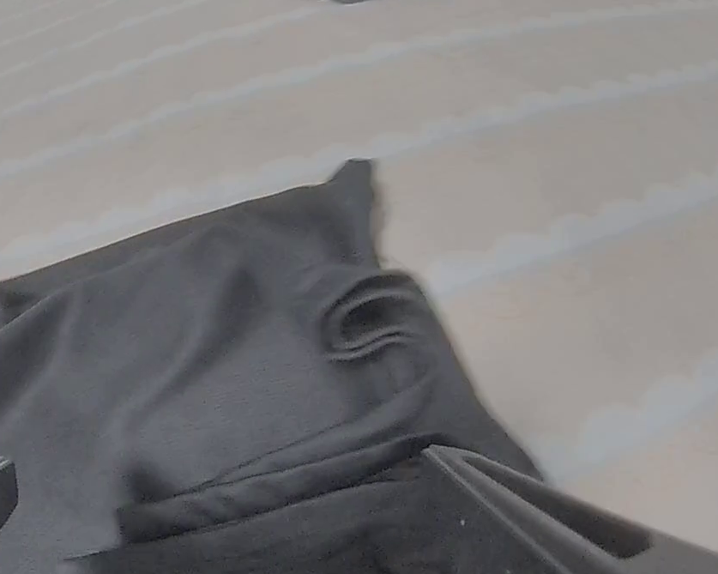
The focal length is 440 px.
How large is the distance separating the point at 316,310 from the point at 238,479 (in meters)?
0.06

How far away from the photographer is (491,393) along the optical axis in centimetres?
16.0

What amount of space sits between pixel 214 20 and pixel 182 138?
144 millimetres

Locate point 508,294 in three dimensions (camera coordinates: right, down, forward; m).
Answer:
(0.059, 0.003, 0.180)

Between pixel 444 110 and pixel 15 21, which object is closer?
pixel 444 110

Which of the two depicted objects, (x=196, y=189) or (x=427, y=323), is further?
(x=196, y=189)

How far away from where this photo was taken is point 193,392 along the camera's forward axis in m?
0.14

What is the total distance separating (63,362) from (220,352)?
0.06 meters

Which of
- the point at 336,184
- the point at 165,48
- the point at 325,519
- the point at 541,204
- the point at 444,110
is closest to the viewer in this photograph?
the point at 325,519

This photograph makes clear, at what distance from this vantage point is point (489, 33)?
0.901 feet

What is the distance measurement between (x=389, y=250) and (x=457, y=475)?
113 mm

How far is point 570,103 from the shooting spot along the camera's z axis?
0.24 meters

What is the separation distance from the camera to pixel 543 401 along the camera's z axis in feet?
0.52

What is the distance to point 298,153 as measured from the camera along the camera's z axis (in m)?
0.22

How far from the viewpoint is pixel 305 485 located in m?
0.13

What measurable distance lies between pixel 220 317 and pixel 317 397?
4.4 cm

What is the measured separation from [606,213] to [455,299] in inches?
3.44

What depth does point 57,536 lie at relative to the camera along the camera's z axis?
0.376ft

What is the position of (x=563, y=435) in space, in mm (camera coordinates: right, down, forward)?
(72, 50, 153)

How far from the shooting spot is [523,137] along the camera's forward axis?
224mm

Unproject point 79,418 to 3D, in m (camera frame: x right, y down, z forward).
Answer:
(-0.095, 0.050, 0.134)

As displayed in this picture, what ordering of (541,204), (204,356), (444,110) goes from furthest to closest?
(444,110)
(541,204)
(204,356)

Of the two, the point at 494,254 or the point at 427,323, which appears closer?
the point at 427,323
